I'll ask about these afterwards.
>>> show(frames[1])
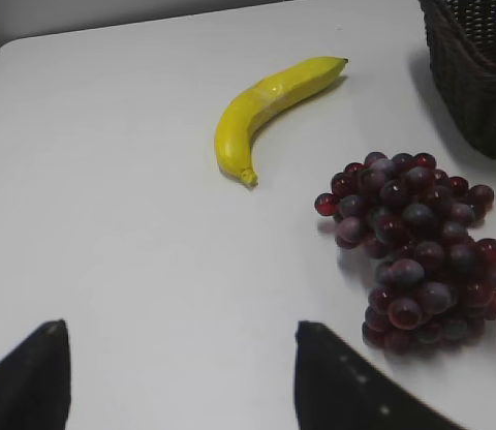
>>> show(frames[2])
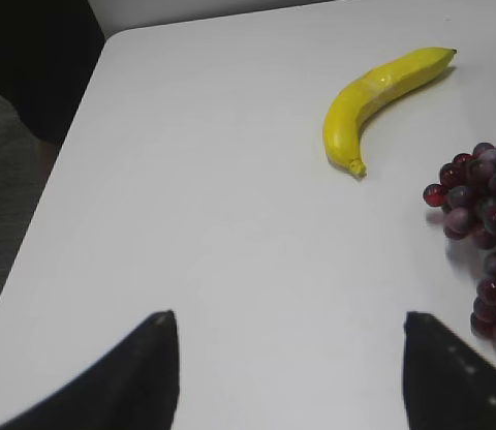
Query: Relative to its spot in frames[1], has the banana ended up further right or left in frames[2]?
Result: right
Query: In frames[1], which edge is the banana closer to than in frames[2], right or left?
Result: left
